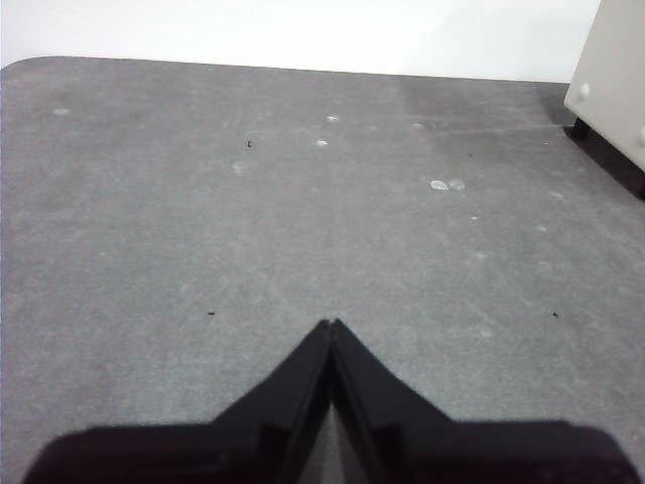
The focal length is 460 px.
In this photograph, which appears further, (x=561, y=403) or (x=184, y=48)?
(x=184, y=48)

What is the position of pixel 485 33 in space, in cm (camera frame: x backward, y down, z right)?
(-68.2, -31.0, 23.0)

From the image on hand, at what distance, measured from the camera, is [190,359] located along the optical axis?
0.249 meters

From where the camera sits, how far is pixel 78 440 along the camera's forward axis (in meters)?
0.056

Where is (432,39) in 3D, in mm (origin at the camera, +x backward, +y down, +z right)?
(-683, -301, 153)

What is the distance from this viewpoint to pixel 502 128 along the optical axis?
1.809ft

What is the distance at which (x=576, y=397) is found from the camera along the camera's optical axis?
9.69 inches

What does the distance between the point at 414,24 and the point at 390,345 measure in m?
0.559

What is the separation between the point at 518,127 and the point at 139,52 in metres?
0.536

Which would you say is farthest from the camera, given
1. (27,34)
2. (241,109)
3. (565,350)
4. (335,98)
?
(27,34)

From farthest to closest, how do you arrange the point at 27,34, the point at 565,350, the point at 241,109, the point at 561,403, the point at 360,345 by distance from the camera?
the point at 27,34 > the point at 241,109 > the point at 565,350 > the point at 561,403 > the point at 360,345

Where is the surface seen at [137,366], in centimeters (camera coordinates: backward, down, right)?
(-24.3, 6.5, -10.1)

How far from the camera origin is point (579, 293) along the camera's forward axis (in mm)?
315

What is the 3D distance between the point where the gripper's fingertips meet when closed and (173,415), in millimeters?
135

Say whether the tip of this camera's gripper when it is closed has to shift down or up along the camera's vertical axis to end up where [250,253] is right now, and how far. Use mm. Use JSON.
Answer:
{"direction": "up", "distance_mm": 22}

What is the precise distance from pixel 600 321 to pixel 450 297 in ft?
0.310

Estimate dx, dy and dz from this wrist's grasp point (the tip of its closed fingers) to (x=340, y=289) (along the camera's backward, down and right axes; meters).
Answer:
(-0.179, 0.002, 0.006)

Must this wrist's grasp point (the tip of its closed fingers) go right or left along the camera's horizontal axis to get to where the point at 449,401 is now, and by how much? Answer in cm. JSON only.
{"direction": "right", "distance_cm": 6.1}

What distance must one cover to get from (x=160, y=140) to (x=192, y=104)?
106 mm

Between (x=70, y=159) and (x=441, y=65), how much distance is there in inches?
21.19

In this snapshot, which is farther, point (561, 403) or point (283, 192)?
point (283, 192)

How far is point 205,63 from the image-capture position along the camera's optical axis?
0.683 m

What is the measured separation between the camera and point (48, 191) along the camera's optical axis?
1.220 ft

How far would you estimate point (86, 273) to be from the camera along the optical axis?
0.297 metres

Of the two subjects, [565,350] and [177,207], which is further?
[177,207]

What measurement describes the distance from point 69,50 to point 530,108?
0.654 metres

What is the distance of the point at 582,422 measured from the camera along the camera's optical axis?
0.767 feet
